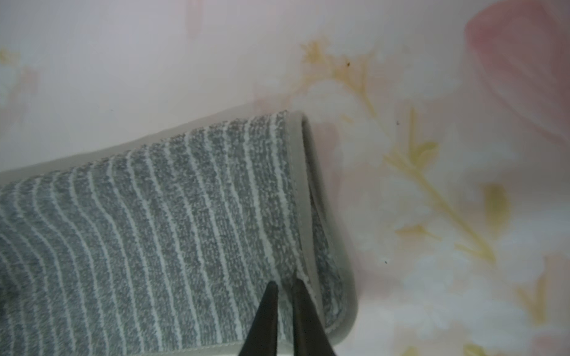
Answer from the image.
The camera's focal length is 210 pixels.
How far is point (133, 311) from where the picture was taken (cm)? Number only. 13.2
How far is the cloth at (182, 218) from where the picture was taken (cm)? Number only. 12.0
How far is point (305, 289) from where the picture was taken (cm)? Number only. 8.7
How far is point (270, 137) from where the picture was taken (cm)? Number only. 10.8
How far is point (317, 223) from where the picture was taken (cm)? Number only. 12.0
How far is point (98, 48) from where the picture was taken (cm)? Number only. 13.8
